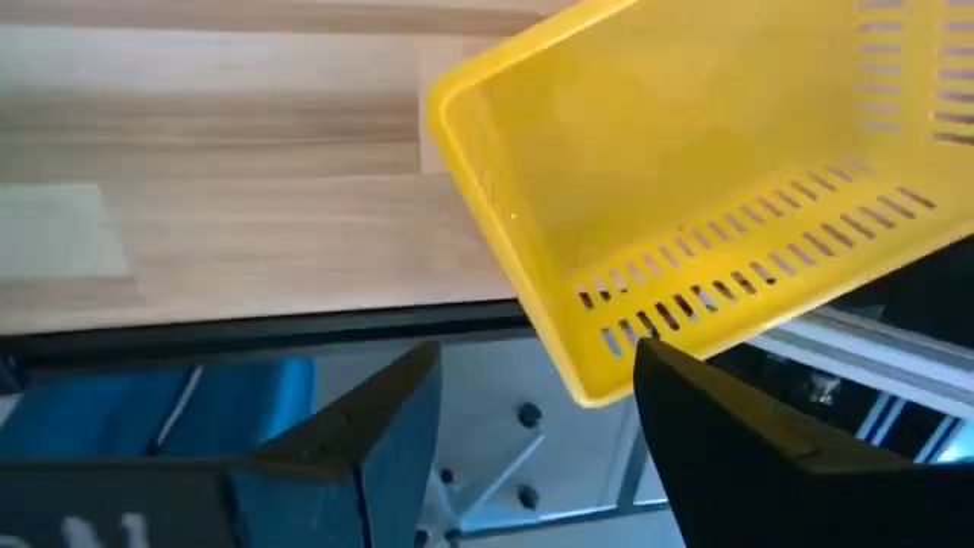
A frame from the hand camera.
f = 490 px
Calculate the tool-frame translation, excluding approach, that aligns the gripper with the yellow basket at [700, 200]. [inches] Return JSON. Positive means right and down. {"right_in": 2.9, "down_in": -0.5}
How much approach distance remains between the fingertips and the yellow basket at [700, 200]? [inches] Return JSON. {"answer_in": 4.1}
